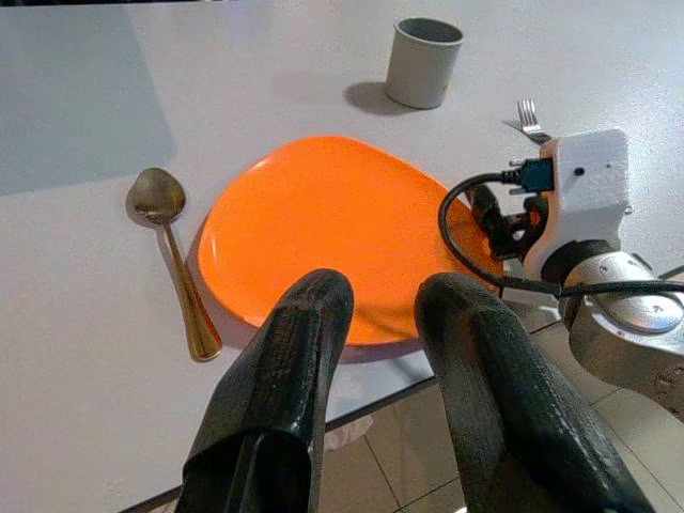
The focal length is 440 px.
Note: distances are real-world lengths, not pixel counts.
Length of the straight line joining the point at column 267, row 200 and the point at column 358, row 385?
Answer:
7.1 inches
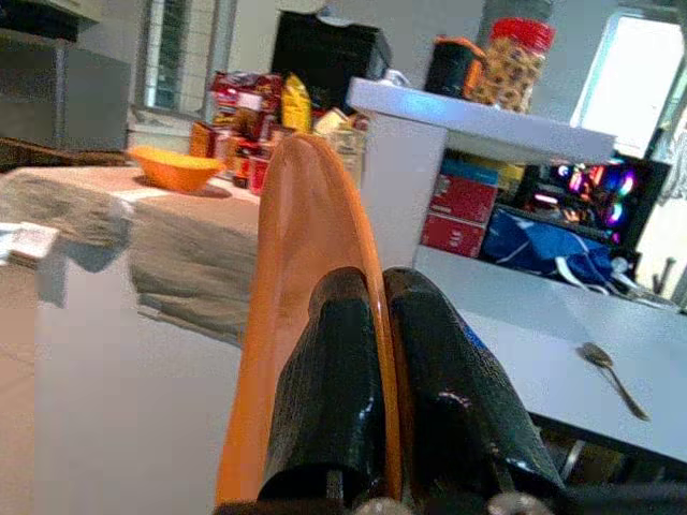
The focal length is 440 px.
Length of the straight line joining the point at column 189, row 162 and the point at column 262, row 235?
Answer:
30.3 inches
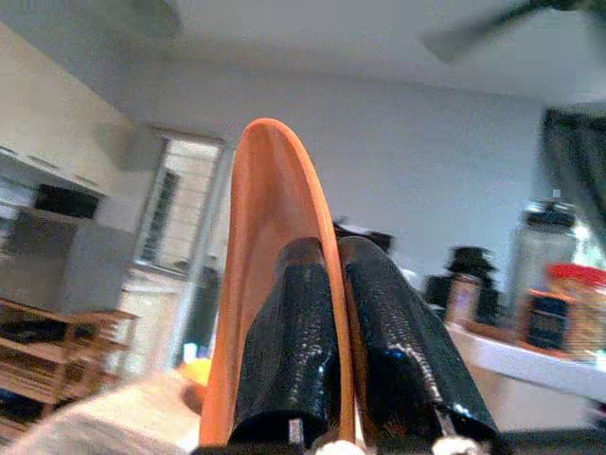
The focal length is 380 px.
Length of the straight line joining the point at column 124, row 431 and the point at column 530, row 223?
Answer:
34.3 inches
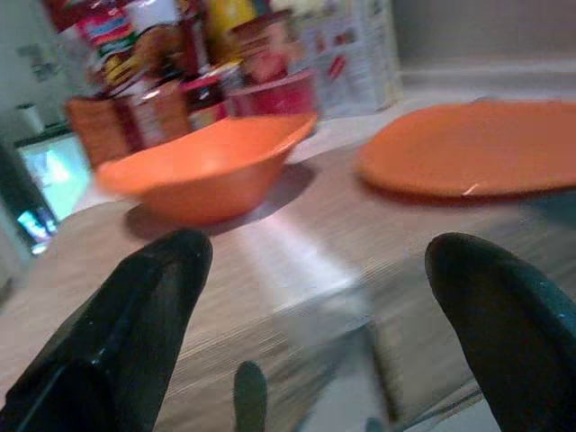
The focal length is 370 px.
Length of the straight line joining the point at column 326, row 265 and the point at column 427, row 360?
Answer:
4.0 inches
